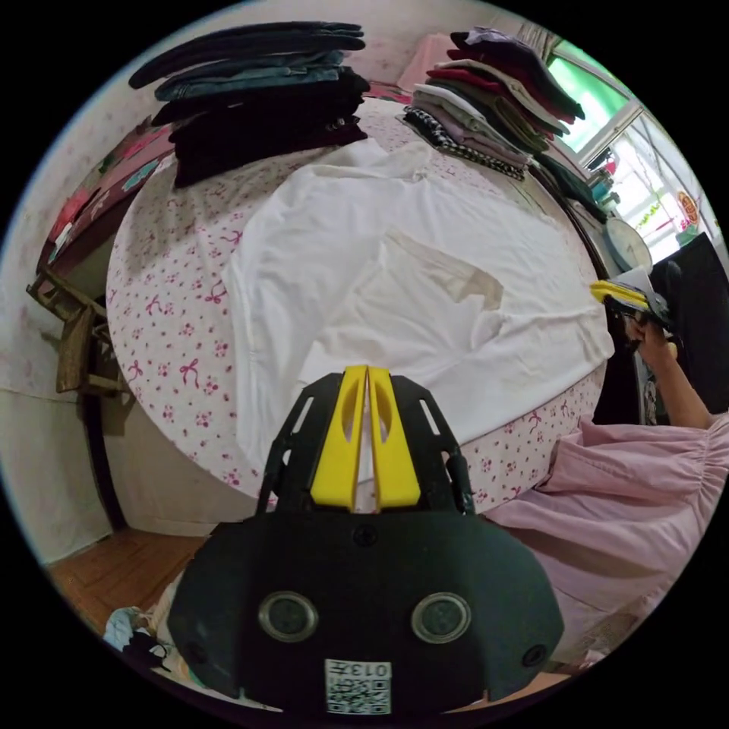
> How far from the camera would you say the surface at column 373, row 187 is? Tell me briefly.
About 0.32 meters from the camera.
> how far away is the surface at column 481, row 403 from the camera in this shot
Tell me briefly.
The depth is 0.27 meters.
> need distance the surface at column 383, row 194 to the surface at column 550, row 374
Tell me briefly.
About 0.46 meters apart.
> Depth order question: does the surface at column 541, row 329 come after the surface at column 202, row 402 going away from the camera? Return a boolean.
True
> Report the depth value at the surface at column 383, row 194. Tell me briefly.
The surface at column 383, row 194 sits about 0.32 meters away.
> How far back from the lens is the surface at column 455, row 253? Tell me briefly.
The camera is 0.32 meters from the surface at column 455, row 253.
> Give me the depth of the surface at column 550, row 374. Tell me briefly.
The surface at column 550, row 374 sits about 0.31 meters away.
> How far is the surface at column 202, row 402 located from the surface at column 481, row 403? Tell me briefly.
~0.37 meters
